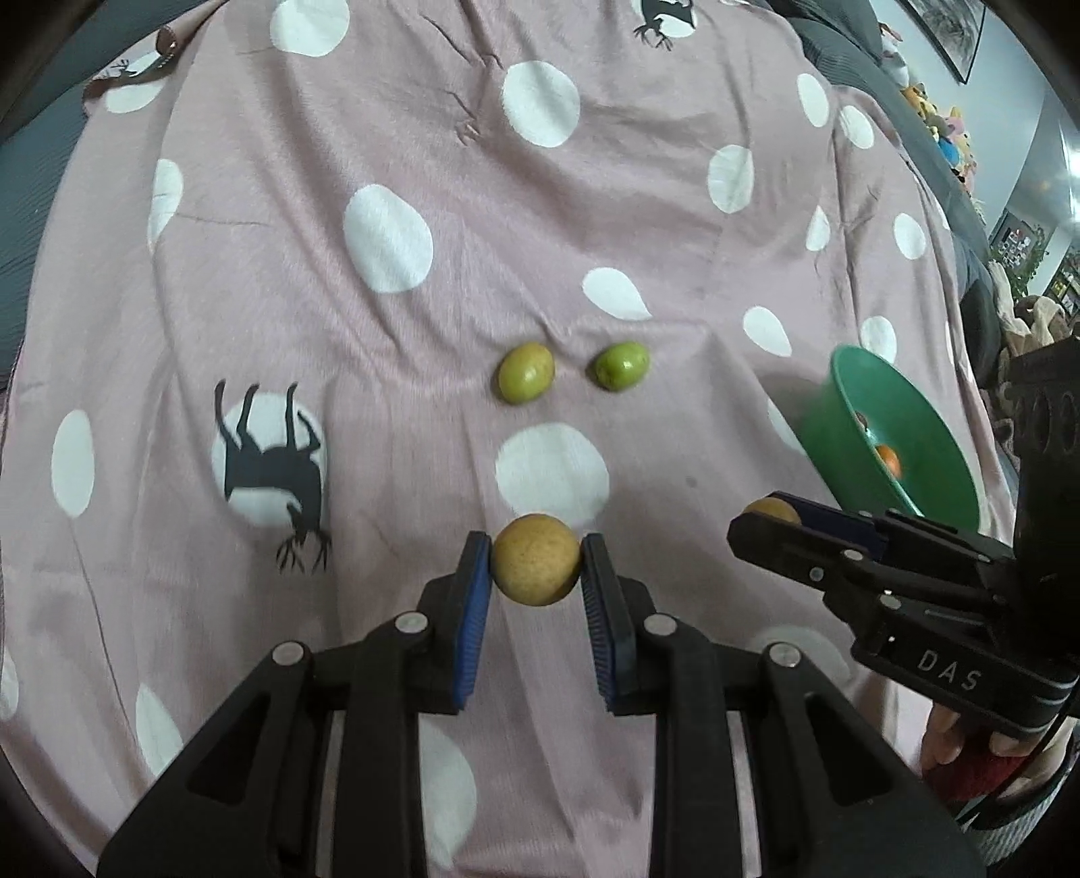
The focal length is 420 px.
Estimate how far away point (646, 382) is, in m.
0.305
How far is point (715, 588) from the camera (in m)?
0.210
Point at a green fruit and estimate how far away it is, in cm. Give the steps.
Pixel: (620, 367)
Opposite edges: (612, 346), (632, 386)
Size in pixels = sqrt((632 - 612)**2 + (386 - 346)**2) = 45 px
Real size ~ 3.1 cm
Depth = focal length * real size / size in pixels = 420 * 3.1 / 45 = 28.9 cm
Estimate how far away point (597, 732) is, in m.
0.145
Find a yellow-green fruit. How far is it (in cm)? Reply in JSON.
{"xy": [534, 553], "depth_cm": 10.4}
